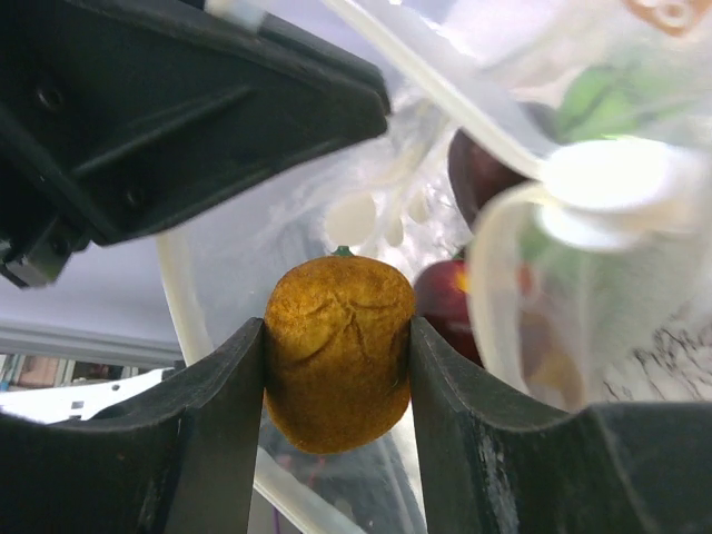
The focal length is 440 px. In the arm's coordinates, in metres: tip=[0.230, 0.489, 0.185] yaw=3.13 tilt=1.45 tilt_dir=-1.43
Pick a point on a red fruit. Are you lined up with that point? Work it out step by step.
Red fruit: at (441, 284)
Going straight down, the gripper lands at: (341, 327)
Gap right in the image ≈ 0.010 m
Gap up in the image ≈ 0.025 m
Image right, in the arm's axes = (cos(yaw), sin(yaw)) = (cos(3.13), sin(3.13)) = (-1.000, 0.012)
Image up, in the arm's axes = (-sin(yaw), cos(yaw)) = (-0.012, -1.000)
Move = gap right · image right + gap up · image up = 0.010 · (-1.000, 0.012) + 0.025 · (-0.012, -1.000) = (-0.010, -0.025) m
Target = tip + move = (0.230, 0.489) + (-0.010, -0.025) = (0.220, 0.464) m
Length of the move = √((-0.010)² + (-0.025)²) = 0.027 m
Lined up (within 0.02 m)? 0.027 ≥ 0.02, so no
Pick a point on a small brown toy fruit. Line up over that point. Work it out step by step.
Small brown toy fruit: at (339, 312)
Going straight down, the gripper lands at: (341, 327)
Gap right in the image ≈ 0.018 m
Gap up in the image ≈ -0.004 m
Image right, in the arm's axes = (cos(yaw), sin(yaw)) = (cos(3.13), sin(3.13)) = (-1.000, 0.012)
Image up, in the arm's axes = (-sin(yaw), cos(yaw)) = (-0.012, -1.000)
Move = gap right · image right + gap up · image up = 0.018 · (-1.000, 0.012) + (-0.004) · (-0.012, -1.000) = (-0.018, 0.004) m
Target = tip + move = (0.230, 0.489) + (-0.018, 0.004) = (0.212, 0.493) m
Length of the move = √((-0.018)² + 0.004²) = 0.018 m
Already lined up (within 0.02 m)? 0.018 < 0.02, so yes
